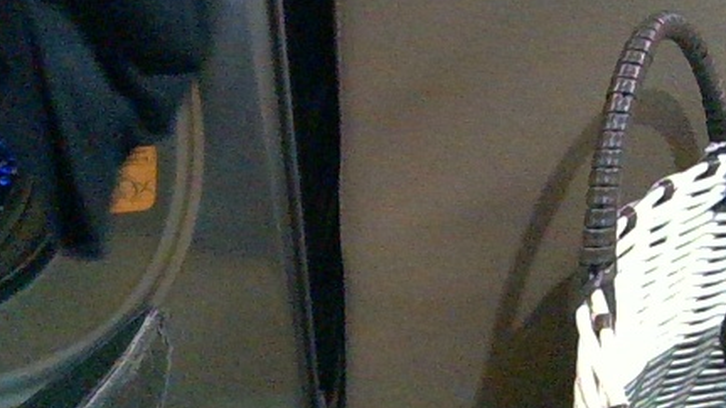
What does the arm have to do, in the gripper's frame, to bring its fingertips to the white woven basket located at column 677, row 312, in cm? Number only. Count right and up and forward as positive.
(+13.3, -14.4, +15.9)
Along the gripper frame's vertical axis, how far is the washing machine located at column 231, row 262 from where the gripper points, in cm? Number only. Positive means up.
-15.9
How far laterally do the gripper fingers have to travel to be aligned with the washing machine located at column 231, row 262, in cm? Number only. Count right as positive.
-8.7
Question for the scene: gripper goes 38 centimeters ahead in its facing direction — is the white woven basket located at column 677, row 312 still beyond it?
No.
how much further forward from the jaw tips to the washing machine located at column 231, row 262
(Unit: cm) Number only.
21.5
